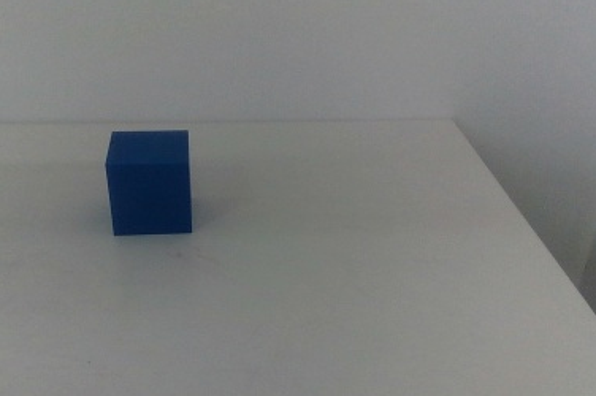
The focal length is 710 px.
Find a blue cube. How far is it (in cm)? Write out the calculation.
Position in the image: (151, 182)
Edge pixels: (146, 132), (150, 233)
Size in the image = sqrt((150 - 146)^2 + (233 - 132)^2) = 101 px
True size ≈ 6.8 cm
Distance = focal length * true size / size in the image = 710 * 6.8 / 101 = 47.8 cm
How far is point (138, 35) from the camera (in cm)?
60.9
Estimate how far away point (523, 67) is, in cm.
64.0
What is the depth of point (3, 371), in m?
0.357
